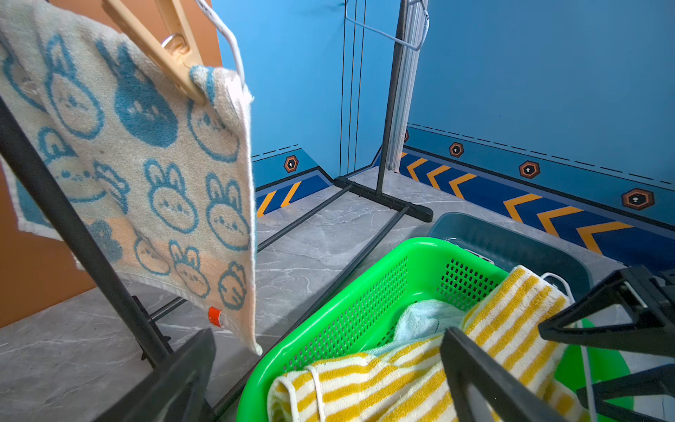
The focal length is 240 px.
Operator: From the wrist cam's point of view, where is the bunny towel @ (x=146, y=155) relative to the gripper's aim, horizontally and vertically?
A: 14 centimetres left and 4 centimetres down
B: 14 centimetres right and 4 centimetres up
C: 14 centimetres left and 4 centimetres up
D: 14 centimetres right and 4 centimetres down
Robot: C
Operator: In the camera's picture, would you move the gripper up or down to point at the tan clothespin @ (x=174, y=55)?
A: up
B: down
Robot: A
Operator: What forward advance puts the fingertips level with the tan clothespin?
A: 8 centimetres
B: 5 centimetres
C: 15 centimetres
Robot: A
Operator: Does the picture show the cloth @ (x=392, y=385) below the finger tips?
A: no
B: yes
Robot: B
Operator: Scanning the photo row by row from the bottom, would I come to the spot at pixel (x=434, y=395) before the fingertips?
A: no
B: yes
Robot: B
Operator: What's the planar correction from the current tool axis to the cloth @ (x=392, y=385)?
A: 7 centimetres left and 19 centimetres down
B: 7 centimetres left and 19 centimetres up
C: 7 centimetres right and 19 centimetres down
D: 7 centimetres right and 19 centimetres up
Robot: C
